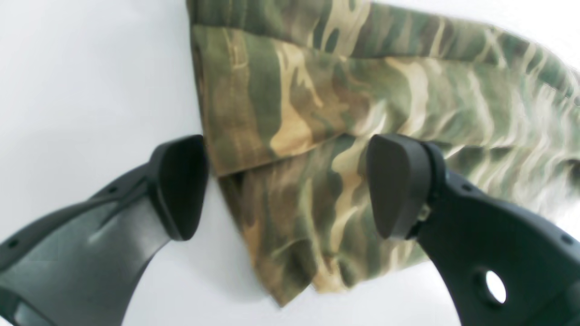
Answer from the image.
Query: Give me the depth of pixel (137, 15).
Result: 100 mm
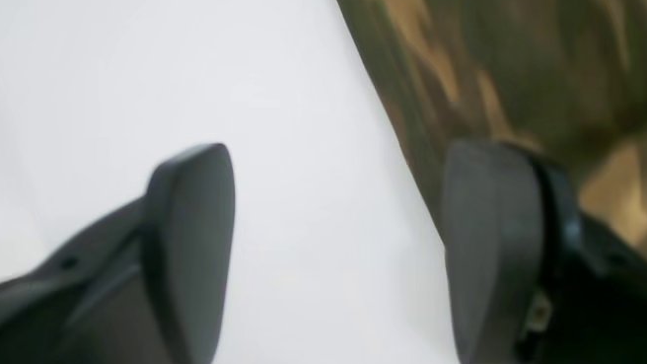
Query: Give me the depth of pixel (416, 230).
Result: 236 mm
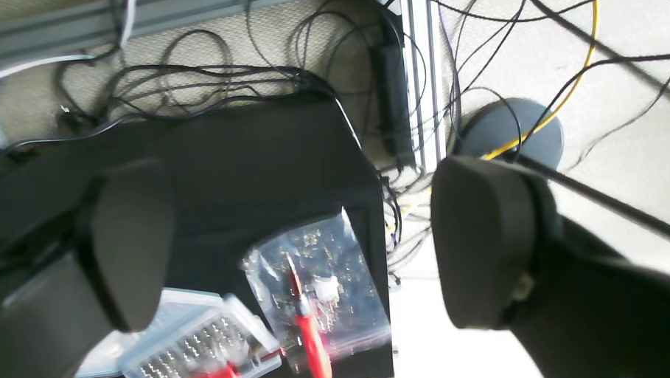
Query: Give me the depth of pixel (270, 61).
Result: 435 mm
